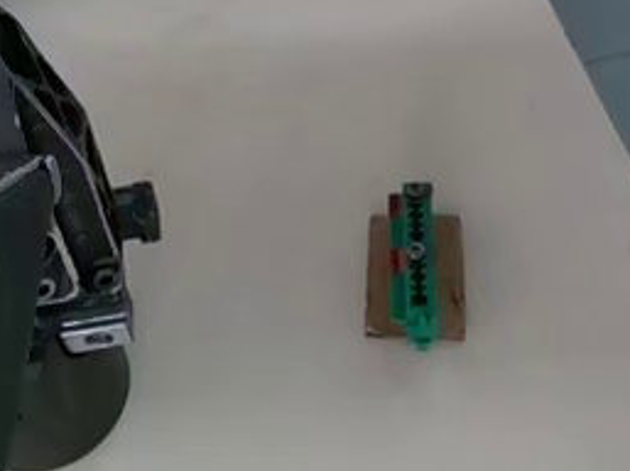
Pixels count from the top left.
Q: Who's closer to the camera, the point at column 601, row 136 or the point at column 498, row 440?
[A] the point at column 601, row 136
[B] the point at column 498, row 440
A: B
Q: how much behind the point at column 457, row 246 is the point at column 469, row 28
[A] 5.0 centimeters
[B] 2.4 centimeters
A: A
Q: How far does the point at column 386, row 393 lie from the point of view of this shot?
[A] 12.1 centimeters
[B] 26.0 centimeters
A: B
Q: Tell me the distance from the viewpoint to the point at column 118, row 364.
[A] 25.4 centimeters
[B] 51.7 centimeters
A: A
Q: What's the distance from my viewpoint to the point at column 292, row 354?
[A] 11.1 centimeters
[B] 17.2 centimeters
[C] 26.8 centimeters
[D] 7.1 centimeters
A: C
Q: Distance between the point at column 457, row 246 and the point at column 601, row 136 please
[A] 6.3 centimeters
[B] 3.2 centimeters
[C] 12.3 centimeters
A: A
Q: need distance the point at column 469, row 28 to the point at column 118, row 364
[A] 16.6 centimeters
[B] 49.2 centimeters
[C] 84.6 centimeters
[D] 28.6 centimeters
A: A
